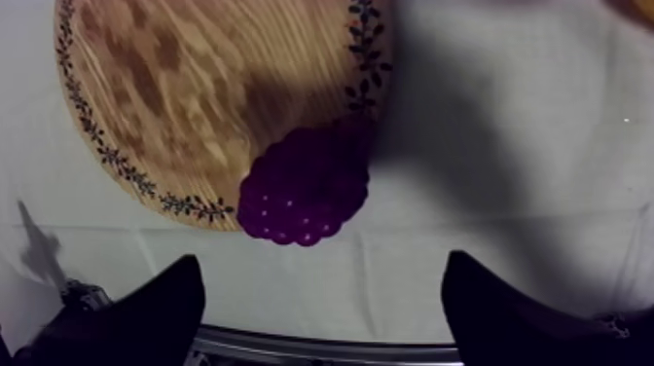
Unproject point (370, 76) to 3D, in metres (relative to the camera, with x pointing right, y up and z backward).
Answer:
(0.019, 0.063, -0.215)

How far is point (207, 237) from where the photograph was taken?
1.045 feet

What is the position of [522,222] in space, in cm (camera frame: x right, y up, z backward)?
(12.8, -2.6, -24.0)

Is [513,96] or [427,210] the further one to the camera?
[427,210]

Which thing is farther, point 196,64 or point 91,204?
point 91,204

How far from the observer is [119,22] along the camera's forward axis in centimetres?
24.8

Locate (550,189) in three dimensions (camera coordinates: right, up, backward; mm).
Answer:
(142, -3, -225)

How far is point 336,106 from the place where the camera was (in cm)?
23.1

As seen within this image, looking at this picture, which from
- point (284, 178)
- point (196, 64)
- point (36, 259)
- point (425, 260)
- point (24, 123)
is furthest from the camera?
point (36, 259)

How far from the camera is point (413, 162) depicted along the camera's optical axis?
9.53 inches

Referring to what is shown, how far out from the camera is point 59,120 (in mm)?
312

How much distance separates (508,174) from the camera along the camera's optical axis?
229 millimetres

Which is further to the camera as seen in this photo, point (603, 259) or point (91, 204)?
point (91, 204)

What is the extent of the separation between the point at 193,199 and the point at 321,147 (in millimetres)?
150

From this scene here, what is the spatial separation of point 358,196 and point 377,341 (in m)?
0.180

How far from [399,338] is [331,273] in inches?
3.59

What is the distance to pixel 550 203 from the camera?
9.03 inches

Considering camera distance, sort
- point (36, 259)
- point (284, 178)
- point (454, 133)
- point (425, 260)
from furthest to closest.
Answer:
1. point (36, 259)
2. point (425, 260)
3. point (454, 133)
4. point (284, 178)

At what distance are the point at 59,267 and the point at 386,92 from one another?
0.536m

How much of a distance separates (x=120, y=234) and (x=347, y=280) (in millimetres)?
252

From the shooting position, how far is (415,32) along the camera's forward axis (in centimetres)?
20.7

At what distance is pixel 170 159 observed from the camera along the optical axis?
28.9 centimetres

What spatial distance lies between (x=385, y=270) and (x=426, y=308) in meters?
0.051
